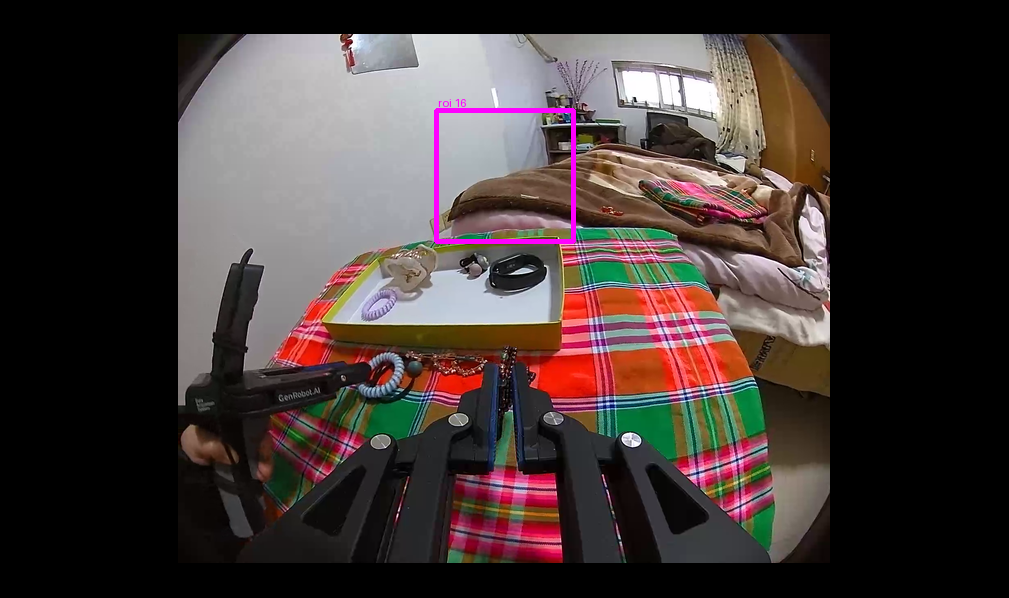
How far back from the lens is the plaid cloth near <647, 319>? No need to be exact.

8 inches.

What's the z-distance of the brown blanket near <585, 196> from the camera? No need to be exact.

21 inches.

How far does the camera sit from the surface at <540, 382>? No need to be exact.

7 inches.

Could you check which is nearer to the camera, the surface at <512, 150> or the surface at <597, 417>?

The surface at <597, 417>.

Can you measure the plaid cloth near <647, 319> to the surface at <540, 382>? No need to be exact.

5 inches.

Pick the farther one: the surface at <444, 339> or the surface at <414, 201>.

The surface at <414, 201>.

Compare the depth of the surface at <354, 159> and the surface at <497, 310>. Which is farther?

The surface at <354, 159>.

